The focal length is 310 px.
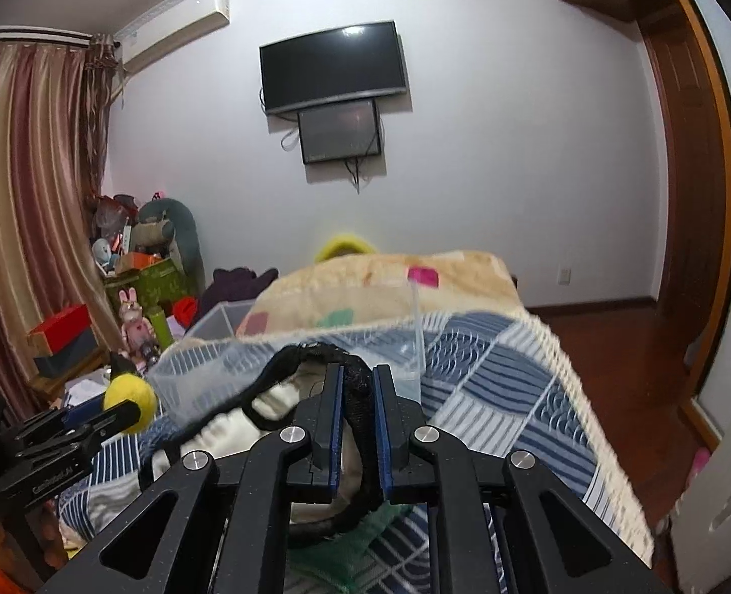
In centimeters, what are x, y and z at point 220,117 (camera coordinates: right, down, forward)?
(-82.0, -103.5, 143.3)

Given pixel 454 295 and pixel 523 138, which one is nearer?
pixel 454 295

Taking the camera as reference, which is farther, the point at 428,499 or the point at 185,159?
the point at 185,159

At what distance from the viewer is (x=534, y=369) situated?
0.843 feet

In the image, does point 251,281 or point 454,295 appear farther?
point 251,281

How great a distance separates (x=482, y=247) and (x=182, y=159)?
184.0 centimetres

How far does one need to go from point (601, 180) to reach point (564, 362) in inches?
69.18

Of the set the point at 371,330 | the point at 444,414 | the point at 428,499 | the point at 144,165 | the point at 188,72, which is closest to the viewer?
the point at 428,499

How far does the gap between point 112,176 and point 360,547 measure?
2.561 metres

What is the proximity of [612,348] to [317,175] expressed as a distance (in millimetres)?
1875

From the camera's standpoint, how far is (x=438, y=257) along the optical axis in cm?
92.6

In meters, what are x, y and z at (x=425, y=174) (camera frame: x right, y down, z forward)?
(0.307, -0.622, 1.483)

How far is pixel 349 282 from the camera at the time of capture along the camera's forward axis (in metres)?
0.831

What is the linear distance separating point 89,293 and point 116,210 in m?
0.575

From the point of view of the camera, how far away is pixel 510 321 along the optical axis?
34.2 cm

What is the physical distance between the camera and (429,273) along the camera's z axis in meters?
0.850

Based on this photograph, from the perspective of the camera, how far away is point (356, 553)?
136 millimetres

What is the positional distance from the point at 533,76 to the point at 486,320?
5.467 ft

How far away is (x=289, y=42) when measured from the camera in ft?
3.922

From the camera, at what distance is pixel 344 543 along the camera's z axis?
5.29 inches

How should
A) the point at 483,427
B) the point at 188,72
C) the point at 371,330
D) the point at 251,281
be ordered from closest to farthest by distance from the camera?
1. the point at 483,427
2. the point at 371,330
3. the point at 251,281
4. the point at 188,72

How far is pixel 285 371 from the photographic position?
5.82 inches

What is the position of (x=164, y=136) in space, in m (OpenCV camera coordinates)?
(-1.261, -1.023, 1.483)
